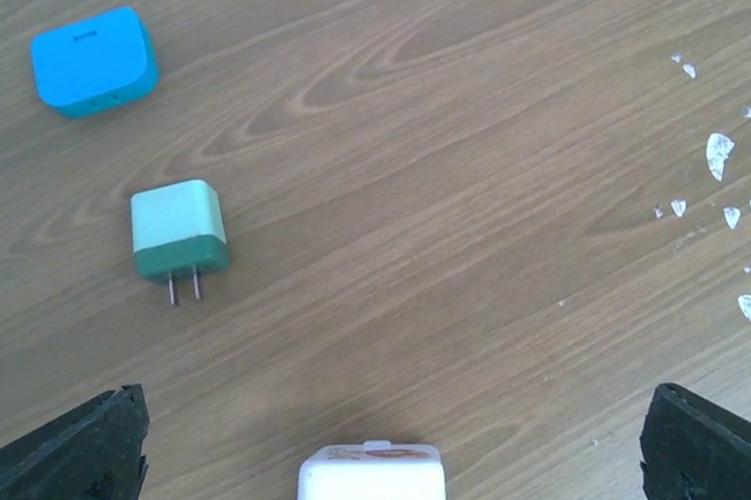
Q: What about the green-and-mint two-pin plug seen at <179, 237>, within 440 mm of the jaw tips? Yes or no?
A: Yes
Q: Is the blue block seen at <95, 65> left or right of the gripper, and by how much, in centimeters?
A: The lateral offset of the blue block seen at <95, 65> from the gripper fingertips is 16.8 cm to the left.
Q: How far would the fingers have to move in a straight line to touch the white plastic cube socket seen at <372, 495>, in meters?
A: The gap from the gripper tips to the white plastic cube socket seen at <372, 495> is around 0.120 m.
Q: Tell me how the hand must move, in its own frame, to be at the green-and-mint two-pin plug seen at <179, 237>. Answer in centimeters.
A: In the end effector's own frame, reaching the green-and-mint two-pin plug seen at <179, 237> takes a move of 10.3 cm to the left, 4.4 cm down and 16.3 cm forward.
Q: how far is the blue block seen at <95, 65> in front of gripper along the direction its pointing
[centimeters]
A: The blue block seen at <95, 65> lies ahead of the gripper tips, along the gripper axis, by 24.2 cm.
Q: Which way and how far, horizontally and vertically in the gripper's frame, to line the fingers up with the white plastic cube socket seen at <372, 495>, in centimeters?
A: The in-plane displacement from the gripper axis to the white plastic cube socket seen at <372, 495> amounts to 0.6 cm to the left and 10.2 cm down.
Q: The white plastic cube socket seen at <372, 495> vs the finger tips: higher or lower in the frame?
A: The white plastic cube socket seen at <372, 495> is lower in the frame.
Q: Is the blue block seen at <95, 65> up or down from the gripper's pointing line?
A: In the tool frame, the vertical direction toward the blue block seen at <95, 65> is up.
